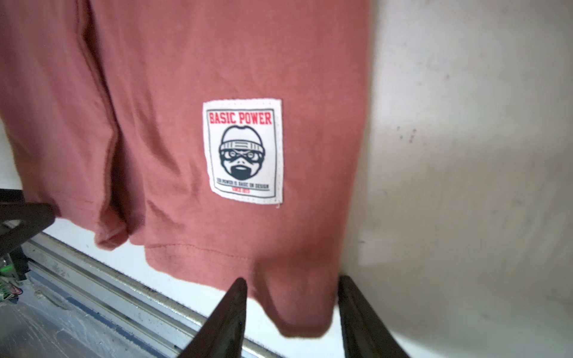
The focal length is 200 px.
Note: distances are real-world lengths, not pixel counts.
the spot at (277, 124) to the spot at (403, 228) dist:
2.4 in
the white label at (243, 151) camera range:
3.4 in
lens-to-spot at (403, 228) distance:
3.1 in
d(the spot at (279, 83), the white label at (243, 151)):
1.2 in
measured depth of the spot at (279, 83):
2.9 in
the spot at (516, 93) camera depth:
2.3 in
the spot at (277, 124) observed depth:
3.1 in
